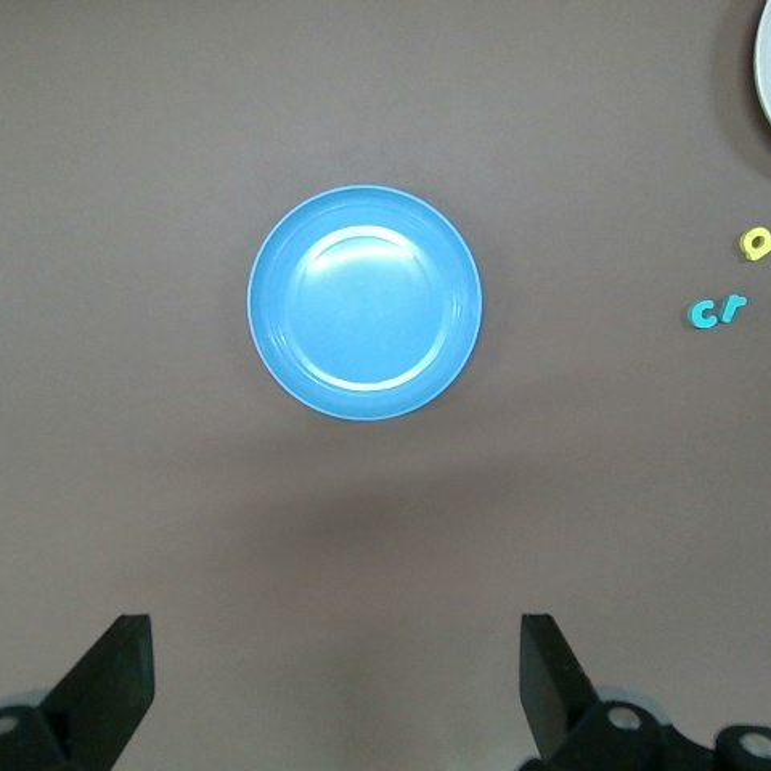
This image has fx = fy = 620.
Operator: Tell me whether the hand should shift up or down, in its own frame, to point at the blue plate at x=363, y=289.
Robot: up
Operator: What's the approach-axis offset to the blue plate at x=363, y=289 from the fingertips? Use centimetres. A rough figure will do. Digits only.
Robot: 39
